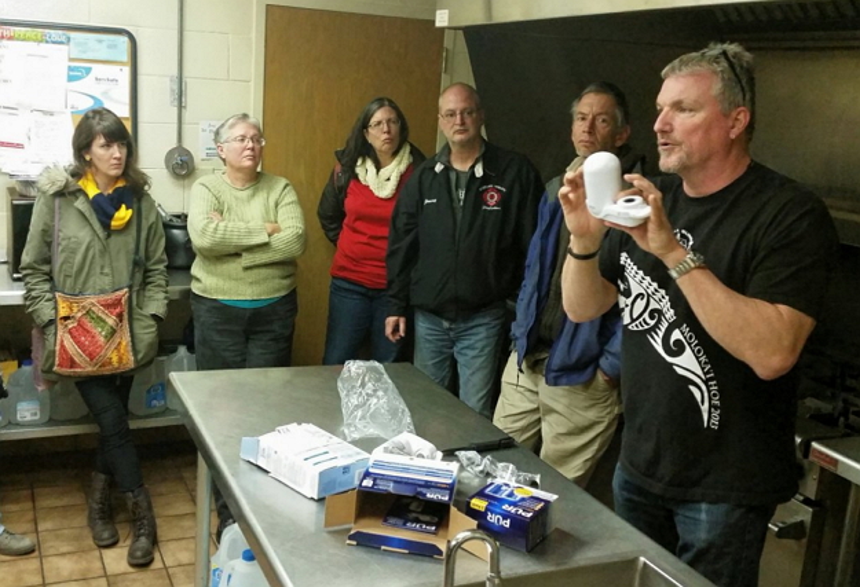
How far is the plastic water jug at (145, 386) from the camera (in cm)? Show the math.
Edge pixels: (156, 357), (157, 413)
True size: about 21.0 cm
Apparent size = sqrt((157 - 156)^2 + (413 - 357)^2) = 56 px
Focal length: about 880 px
Distance = focal length * true size / apparent size = 880 * 21.0 / 56 = 330.0 cm
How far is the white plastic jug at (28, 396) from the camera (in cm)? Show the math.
Edge pixels: (25, 360), (29, 425)
True size: about 23.1 cm
Apparent size = sqrt((29 - 25)^2 + (425 - 360)^2) = 65 px
Distance = focal length * true size / apparent size = 880 * 23.1 / 65 = 312.7 cm
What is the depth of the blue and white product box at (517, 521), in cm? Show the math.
Edge pixels: (466, 502), (552, 527)
True size: about 13.5 cm
Apparent size = sqrt((552 - 466)^2 + (527 - 502)^2) = 90 px
Distance = focal length * true size / apparent size = 880 * 13.5 / 90 = 132.0 cm
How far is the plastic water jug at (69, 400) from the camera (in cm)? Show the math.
Edge pixels: (68, 379), (68, 420)
True size: about 14.8 cm
Apparent size = 420 - 379 = 41 px
Distance = focal length * true size / apparent size = 880 * 14.8 / 41 = 317.7 cm
